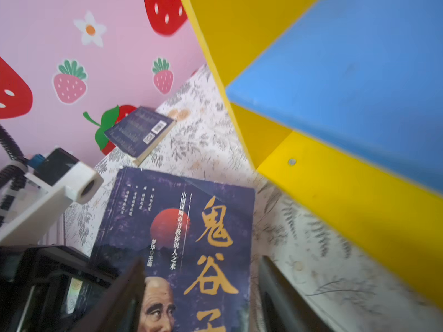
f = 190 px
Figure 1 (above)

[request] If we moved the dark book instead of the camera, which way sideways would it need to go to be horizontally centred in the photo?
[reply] Right.
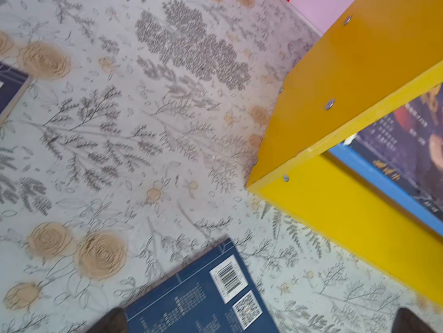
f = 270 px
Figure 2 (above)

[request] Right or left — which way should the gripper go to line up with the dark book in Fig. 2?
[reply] Right.
